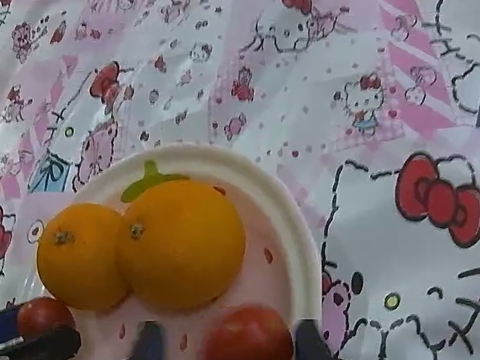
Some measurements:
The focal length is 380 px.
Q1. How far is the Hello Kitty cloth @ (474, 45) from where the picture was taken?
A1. Approx. 15.5 cm

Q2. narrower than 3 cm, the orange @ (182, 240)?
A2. No

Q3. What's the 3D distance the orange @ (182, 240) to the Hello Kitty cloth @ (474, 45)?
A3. Approx. 18.5 cm

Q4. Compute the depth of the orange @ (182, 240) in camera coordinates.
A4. Approx. 16.1 cm

